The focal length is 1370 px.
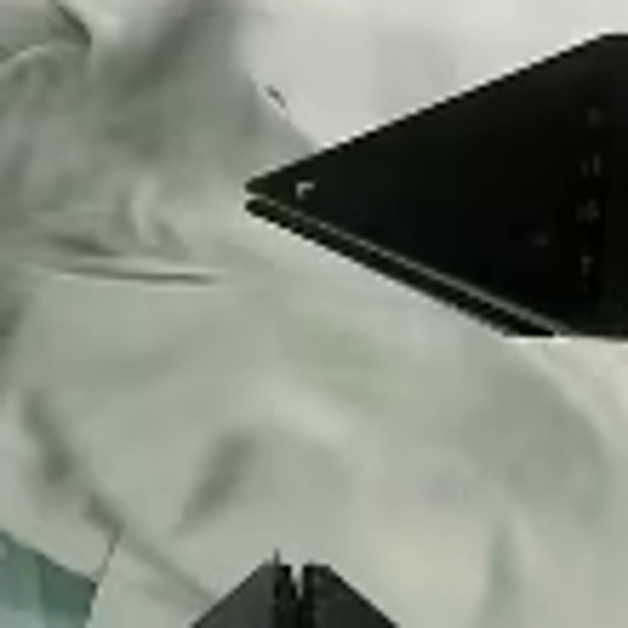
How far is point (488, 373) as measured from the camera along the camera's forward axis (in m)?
0.495

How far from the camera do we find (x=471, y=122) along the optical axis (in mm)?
288

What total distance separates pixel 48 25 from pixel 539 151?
0.196 meters

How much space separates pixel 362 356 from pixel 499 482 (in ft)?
0.234

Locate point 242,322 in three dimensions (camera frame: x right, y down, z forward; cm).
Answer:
(-2.3, 0.3, 44.0)

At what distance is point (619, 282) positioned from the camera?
28.8 cm

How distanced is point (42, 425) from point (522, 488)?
0.607ft

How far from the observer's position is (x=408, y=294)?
0.482 metres

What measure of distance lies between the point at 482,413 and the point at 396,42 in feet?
0.454

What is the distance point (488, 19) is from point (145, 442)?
0.750 feet

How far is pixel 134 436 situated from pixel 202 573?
0.046 m

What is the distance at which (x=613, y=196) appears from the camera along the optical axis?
0.285 meters

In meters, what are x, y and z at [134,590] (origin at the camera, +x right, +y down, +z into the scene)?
(-0.053, 0.081, 0.397)

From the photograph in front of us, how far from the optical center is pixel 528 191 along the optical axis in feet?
0.944

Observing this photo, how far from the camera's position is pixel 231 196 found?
0.448 metres

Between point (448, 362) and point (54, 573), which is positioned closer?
point (54, 573)

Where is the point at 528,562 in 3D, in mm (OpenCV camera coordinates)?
(77, 89, 486)

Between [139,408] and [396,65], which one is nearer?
[139,408]

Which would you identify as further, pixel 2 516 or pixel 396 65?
pixel 396 65

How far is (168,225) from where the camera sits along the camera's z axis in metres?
0.432

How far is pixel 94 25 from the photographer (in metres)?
0.434
